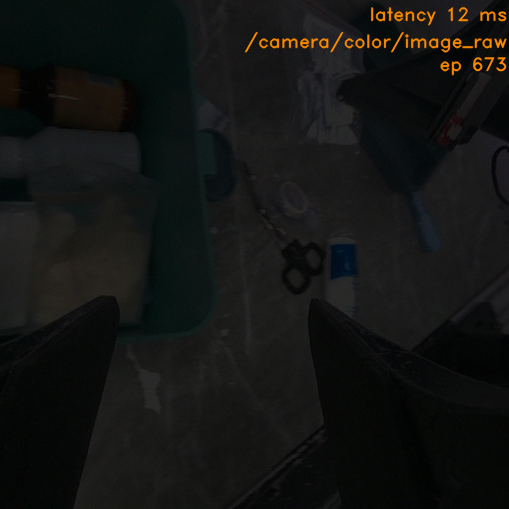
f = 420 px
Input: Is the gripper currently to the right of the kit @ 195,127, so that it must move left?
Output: yes
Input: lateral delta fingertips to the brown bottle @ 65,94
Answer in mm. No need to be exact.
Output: 121 millimetres left
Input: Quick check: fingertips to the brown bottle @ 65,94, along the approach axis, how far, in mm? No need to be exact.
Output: 198 millimetres
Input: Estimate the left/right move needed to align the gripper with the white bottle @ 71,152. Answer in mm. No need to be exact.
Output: 114 millimetres left
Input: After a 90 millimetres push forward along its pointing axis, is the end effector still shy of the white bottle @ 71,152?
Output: yes
